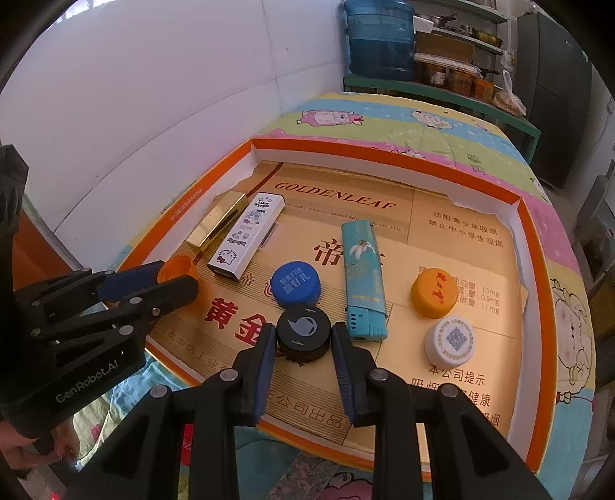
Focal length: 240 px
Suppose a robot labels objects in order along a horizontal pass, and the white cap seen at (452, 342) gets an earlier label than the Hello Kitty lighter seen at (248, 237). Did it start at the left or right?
right

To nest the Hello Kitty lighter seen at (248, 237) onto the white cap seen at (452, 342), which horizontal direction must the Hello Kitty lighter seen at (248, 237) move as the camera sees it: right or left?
right

